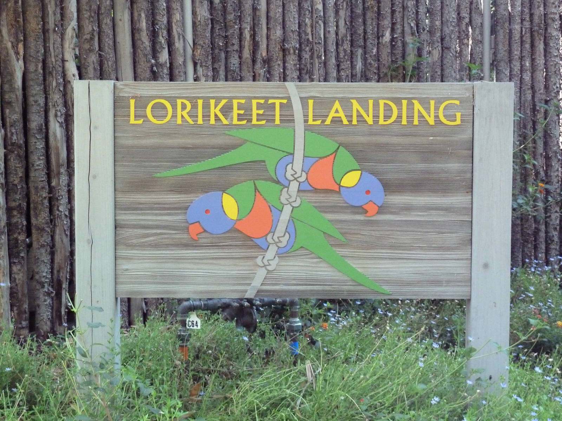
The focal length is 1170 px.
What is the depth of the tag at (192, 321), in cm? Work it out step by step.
Edges: (193, 311), (193, 329)
True span ~ 7.3 cm
Span in pixels = 329 - 311 = 18 px
Depth = focal length * true span / span in pixels = 1170 * 7.3 / 18 = 474.5 cm
